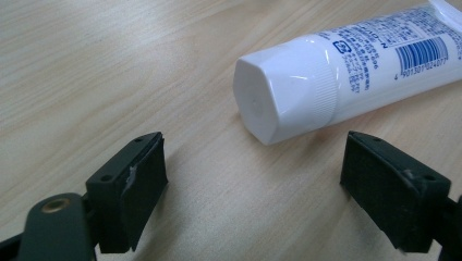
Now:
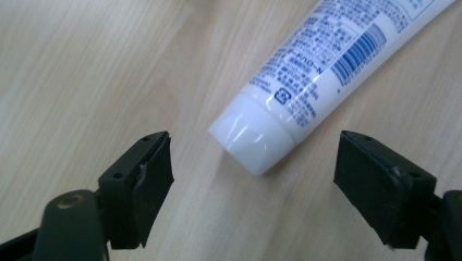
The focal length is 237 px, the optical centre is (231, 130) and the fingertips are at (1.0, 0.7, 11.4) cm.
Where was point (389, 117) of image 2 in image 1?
[429, 148]
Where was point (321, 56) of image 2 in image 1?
[387, 36]
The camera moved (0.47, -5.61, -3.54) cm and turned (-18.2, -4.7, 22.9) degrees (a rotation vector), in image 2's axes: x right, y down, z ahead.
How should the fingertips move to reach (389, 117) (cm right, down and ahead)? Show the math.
Match in image 1: (429, 148)
Lens distortion: small
With the camera's turn undone = (429, 148) rotated by (18.2, 4.7, -22.9) degrees = (457, -26)
Shift in y = -26 - 117 = -143 px
Pixels from centre = -26 - 130 = -156 px
Depth = (focal length × move down - pixels from centre × move ahead) / shift = (237 × (-5.61) - (-156) × (-3.54)) / (-143) = (-1329.57 - 552.24) / (-143) = -1881.81 / (-143) = 13.2 cm
Right of the camera = (x - centre x) × depth / focal length = (389 - 231) × 13.2 / 237 = 8.8 cm
Down from the camera = (y - centre y) × depth / focal length = (117 - 130) × 13.2 / 237 = -0.7 cm
From the fingertips = (right, down, depth) - fingertips = (8.8, -0.7, 13.2) - (1.0, 0.7, 11.4) = (7.8, -1.4, 1.8) cm
Between the fingers? no
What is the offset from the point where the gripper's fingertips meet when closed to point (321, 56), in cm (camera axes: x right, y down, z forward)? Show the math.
Match in image 1: (387, 36)
Lens distortion: small
With the camera's turn undone = (387, 36) rotated by (18.2, 4.7, -22.9) degrees = (380, -161)
Shift in y = -161 - 56 = -217 px
Pixels from centre = -161 - 130 = -291 px
Depth = (focal length × move down - pixels from centre × move ahead) / shift = (237 × (-5.61) - (-291) × (-3.54)) / (-217) = (-1329.57 - 1030.14) / (-217) = -2359.71 / (-217) = 10.9 cm
Right of the camera = (x - centre x) × depth / focal length = (321 - 231) × 10.9 / 237 = 4.1 cm
Down from the camera = (y - centre y) × depth / focal length = (56 - 130) × 10.9 / 237 = -3.4 cm
From the fingertips = (right, down, depth) - fingertips = (4.1, -3.4, 10.9) - (1.0, 0.7, 11.4) = (3.1, -4.1, -0.5) cm
Between the fingers? no
